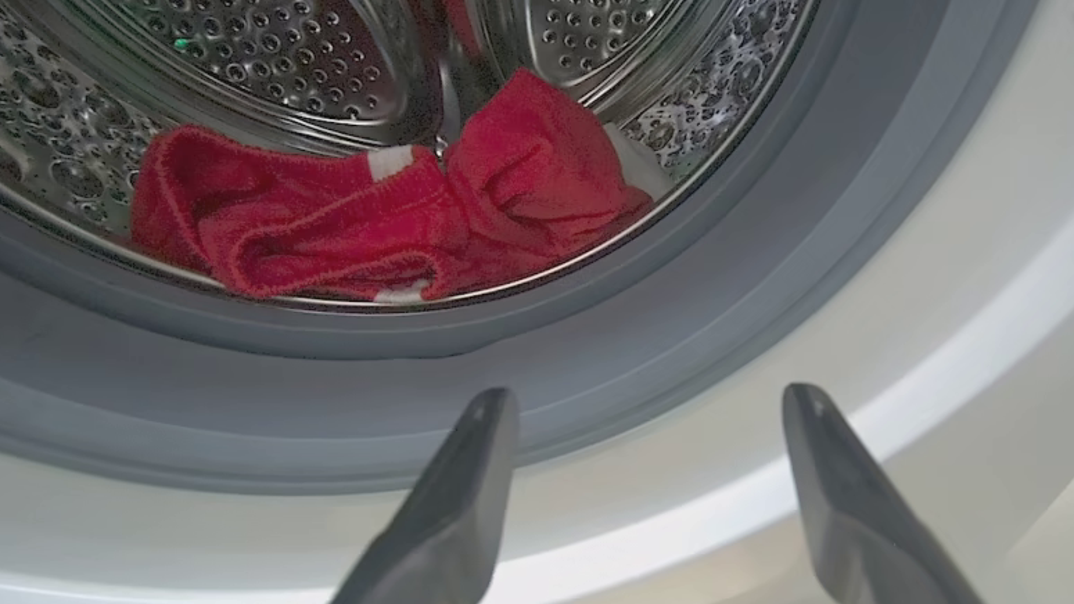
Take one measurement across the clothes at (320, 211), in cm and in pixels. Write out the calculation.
Real size ≈ 17.8 cm
Edges: (135, 243), (618, 161)
Size in the image = √((618 − 135)² + (243 − 161)²) = 490 px
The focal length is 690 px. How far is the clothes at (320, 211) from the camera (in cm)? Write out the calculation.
Depth = focal length × real size / size in the image = 690 × 17.8 / 490 = 25.1 cm
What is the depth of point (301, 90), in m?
0.468
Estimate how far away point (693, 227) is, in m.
0.226
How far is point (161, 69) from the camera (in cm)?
42.8
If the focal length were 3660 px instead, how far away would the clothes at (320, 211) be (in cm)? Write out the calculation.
Depth = focal length × real size / size in the image = 3660 × 17.8 / 490 = 133.0 cm
